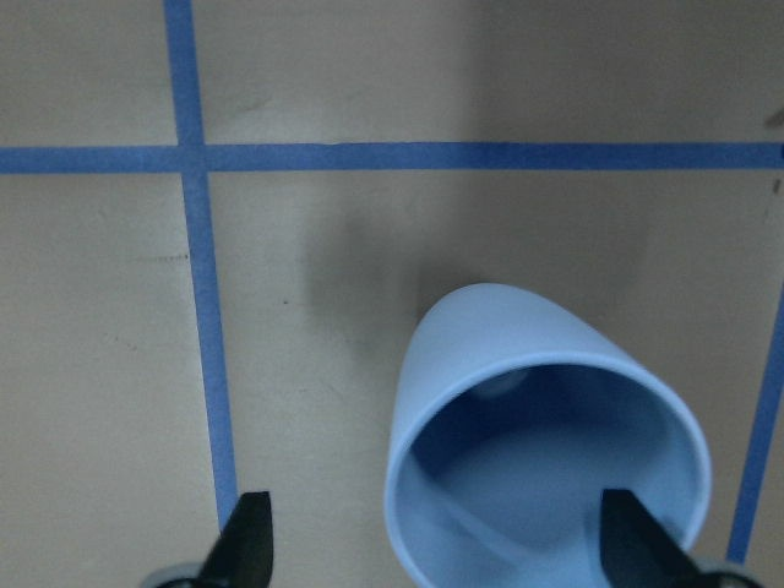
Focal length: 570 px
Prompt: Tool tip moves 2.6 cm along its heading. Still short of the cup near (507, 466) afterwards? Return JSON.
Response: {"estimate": true}

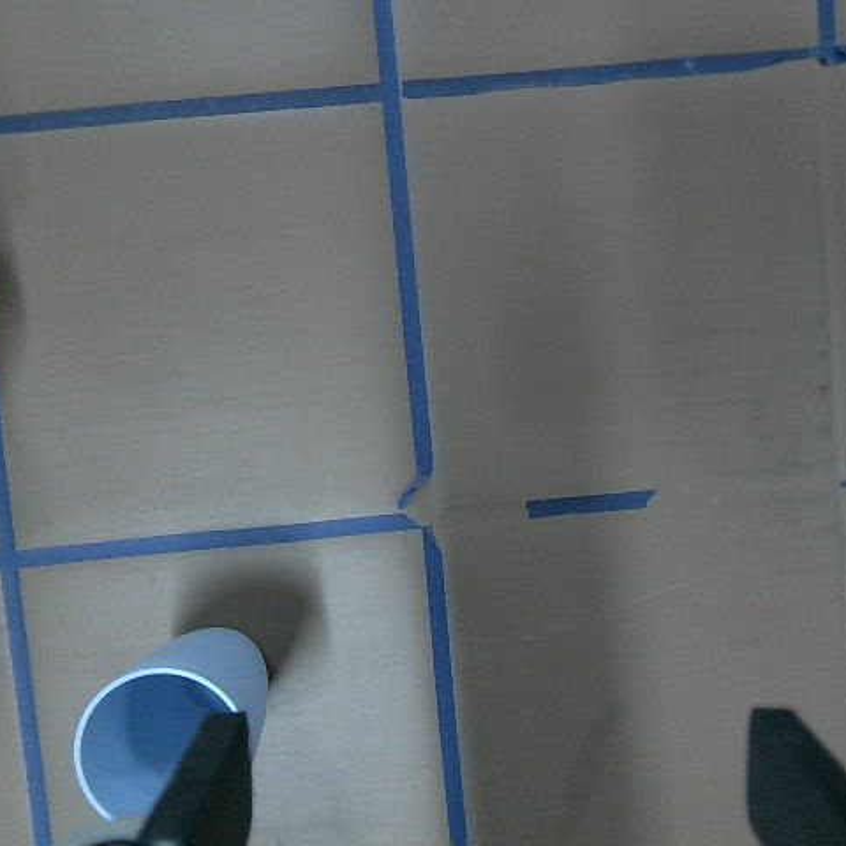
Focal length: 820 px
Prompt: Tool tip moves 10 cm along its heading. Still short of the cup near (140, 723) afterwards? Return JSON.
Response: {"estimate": true}

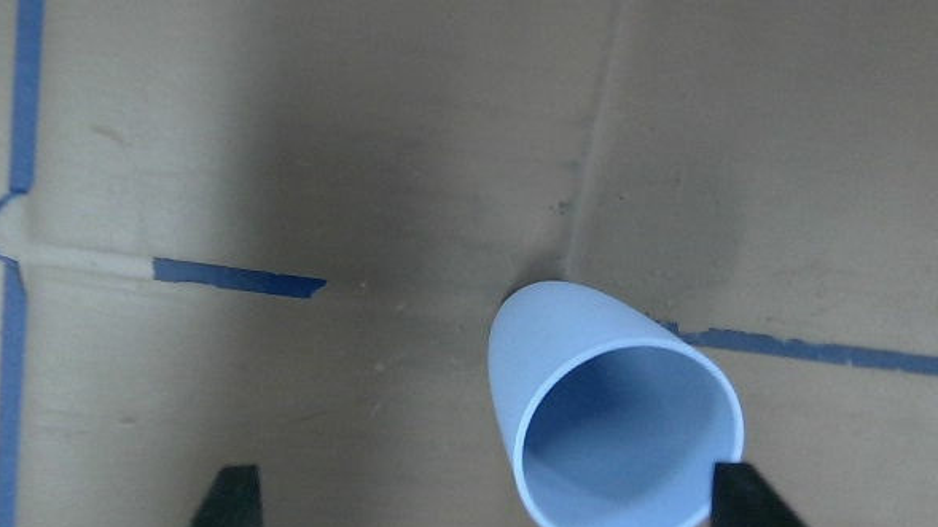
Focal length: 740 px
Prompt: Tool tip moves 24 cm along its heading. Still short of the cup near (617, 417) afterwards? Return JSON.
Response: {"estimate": false}

